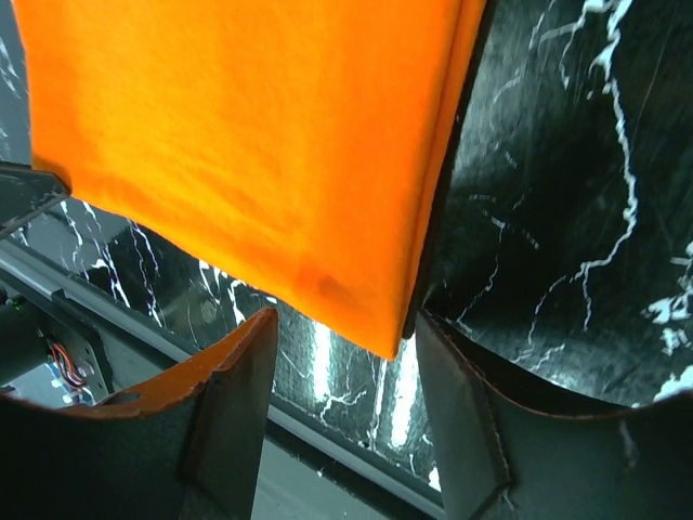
**Which one is more in the foreground, the spot at (489, 347) or the spot at (343, 483)? Answer in JSON.**
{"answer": "spot at (489, 347)"}

**camera to the spot at (615, 261) distance pls
Measure in inches. Answer in JSON.**
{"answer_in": 4.3}

**Which one is less deep in the scene, the spot at (559, 247) or the spot at (187, 444)? Answer in JSON.**
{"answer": "spot at (187, 444)"}

**Guess how far the spot at (223, 287) is from the lens. Measure in inches. Answer in JSON.**
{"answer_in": 8.4}

**Straight-line distance, the spot at (559, 247) to the spot at (187, 444)? Measure in inches. Answer in JSON.**
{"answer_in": 4.0}

**How far off is the spot at (489, 347) from the spot at (575, 343)? Measure in inches. Answer in JSON.**
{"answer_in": 1.0}

**Distance of the spot at (575, 343) from the lens? Measure in inches. Answer in JSON.**
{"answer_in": 4.9}

